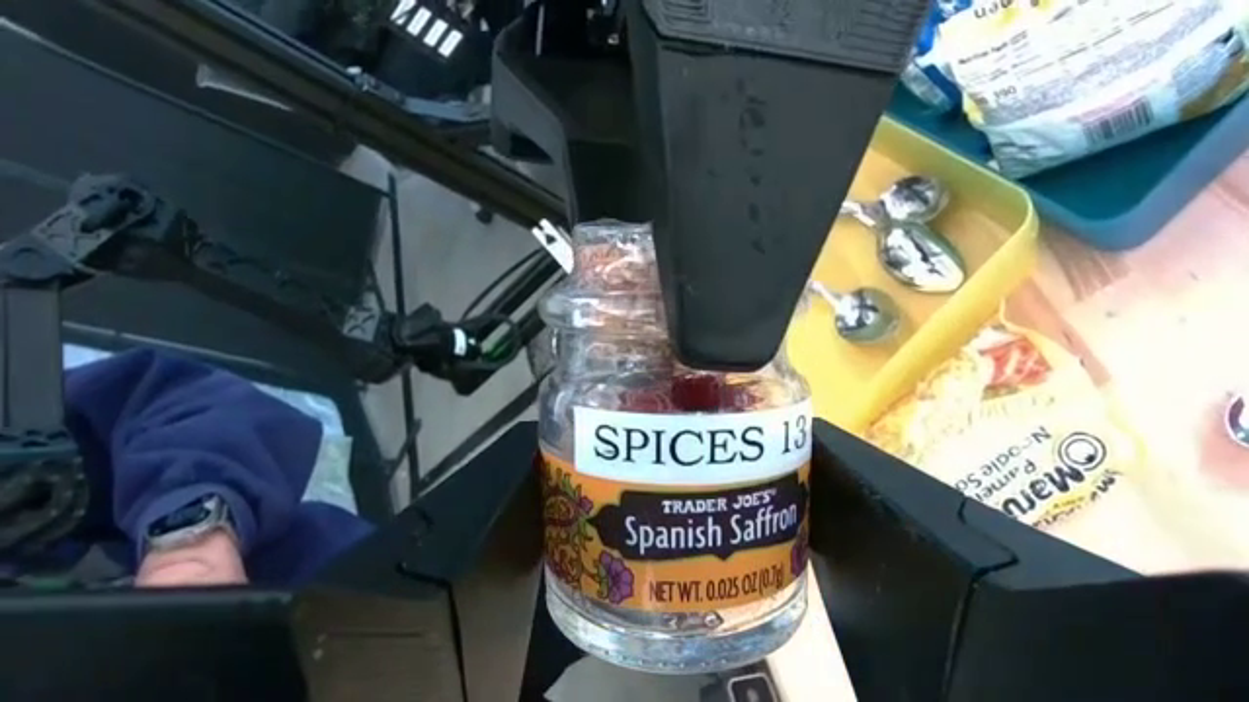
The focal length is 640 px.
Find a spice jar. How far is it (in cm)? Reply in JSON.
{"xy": [674, 441], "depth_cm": 7.7}
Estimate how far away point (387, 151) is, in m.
0.49
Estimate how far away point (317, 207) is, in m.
3.04
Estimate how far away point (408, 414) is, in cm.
263.6
